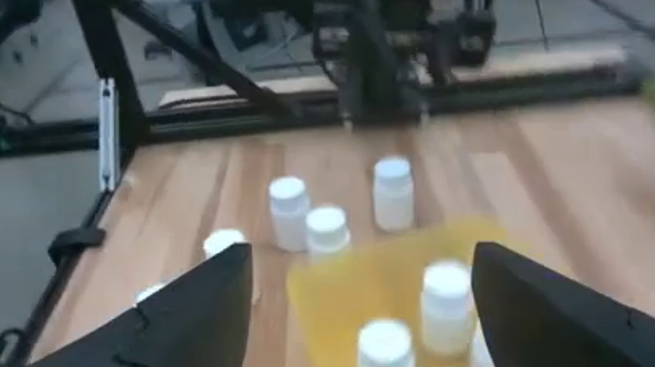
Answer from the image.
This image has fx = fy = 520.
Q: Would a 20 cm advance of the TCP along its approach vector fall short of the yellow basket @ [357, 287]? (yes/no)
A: Yes
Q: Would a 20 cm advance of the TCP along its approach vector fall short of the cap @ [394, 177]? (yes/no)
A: Yes
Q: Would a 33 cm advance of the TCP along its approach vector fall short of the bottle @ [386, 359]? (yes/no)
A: No
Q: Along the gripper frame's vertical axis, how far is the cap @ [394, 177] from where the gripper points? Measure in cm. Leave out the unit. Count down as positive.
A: 12.8
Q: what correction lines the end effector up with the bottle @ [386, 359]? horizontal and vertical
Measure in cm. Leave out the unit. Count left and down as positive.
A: (-3.4, 17.8)
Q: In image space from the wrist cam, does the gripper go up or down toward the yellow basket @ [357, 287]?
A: down
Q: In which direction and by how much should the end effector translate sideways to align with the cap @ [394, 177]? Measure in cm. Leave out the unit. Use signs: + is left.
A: -6.5
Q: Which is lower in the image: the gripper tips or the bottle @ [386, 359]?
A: The bottle @ [386, 359]
